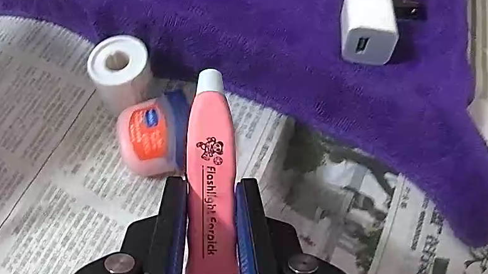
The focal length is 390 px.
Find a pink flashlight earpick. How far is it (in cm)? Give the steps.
Location: (211, 186)
Edge pixels: (188, 197), (234, 197)
Span in pixels = 234 - 188 = 46 px
True span ~ 1.4 cm
Distance from the camera = focal length * true span / span in pixels = 390 * 1.4 / 46 = 11.9 cm
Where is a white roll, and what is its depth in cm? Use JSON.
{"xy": [119, 70], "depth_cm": 18.1}
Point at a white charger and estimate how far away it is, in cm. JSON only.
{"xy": [369, 26], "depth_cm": 17.1}
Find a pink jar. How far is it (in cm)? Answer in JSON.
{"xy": [148, 136], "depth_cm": 16.1}
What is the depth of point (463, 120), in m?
0.13
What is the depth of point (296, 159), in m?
0.17
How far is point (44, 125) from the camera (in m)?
0.19
